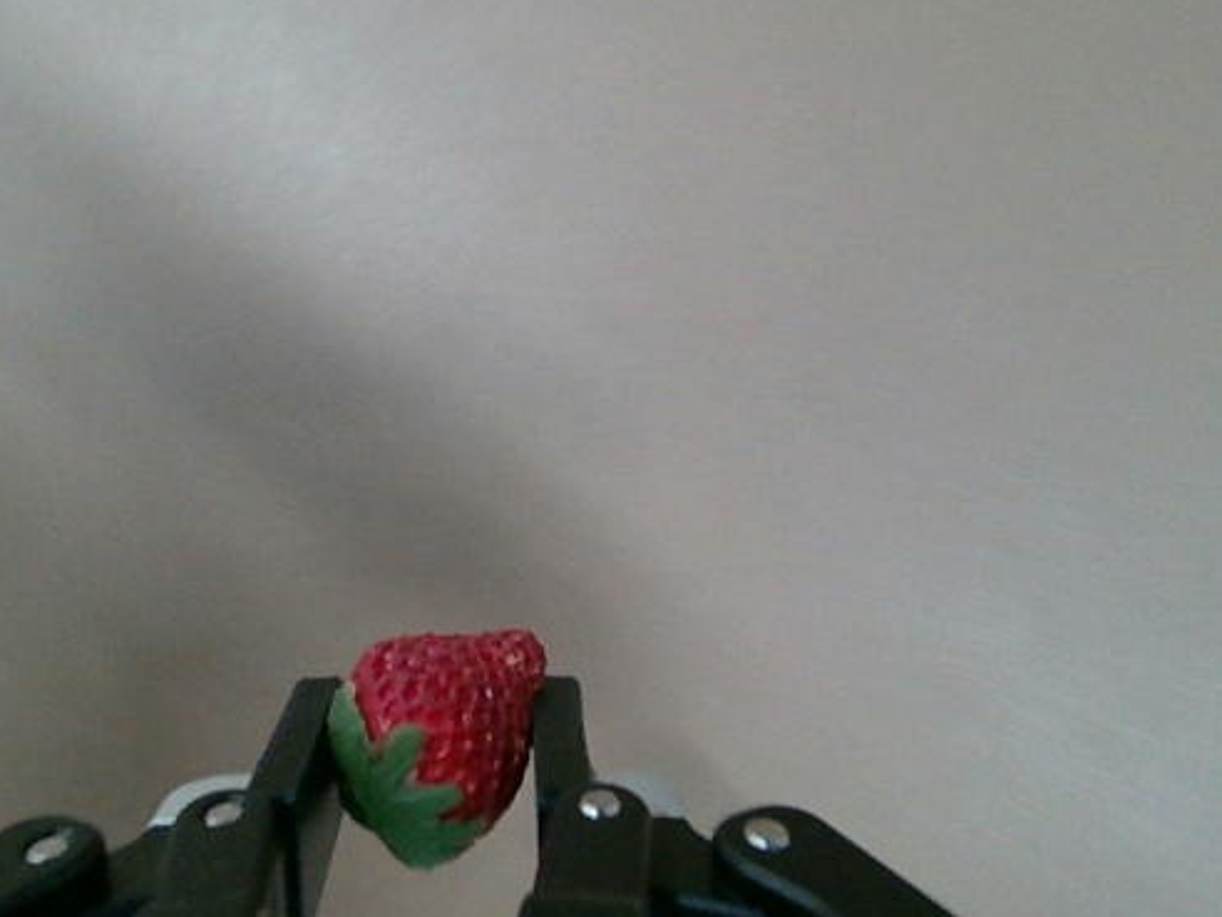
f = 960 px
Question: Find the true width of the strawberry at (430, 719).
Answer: 2.8 cm

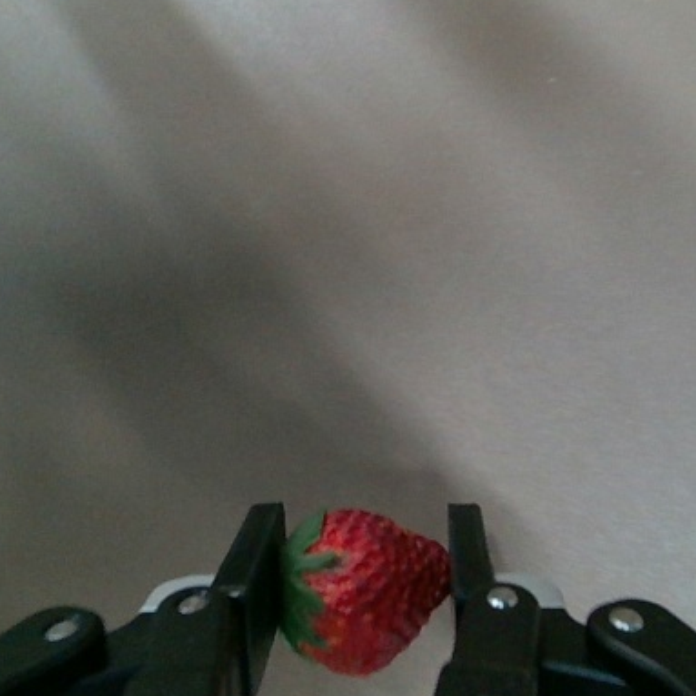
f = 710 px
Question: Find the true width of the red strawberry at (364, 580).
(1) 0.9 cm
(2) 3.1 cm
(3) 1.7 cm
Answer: (2)

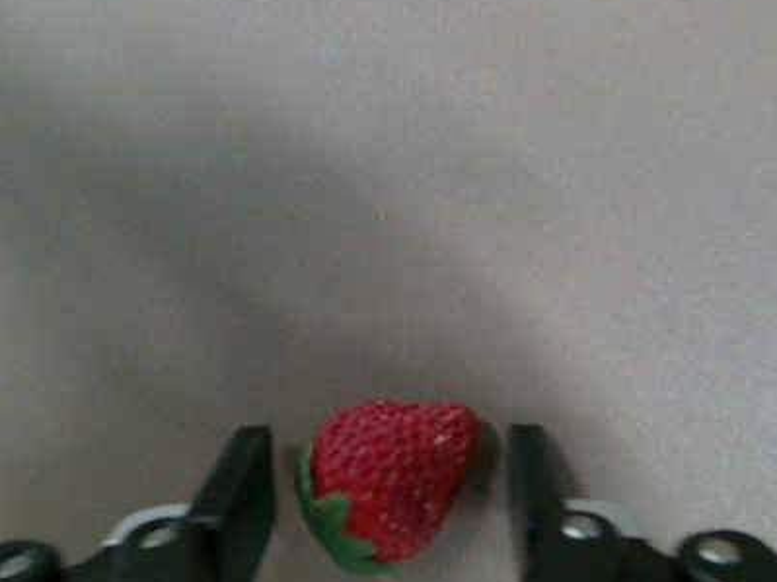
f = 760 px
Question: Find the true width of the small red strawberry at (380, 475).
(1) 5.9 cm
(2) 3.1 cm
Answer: (2)

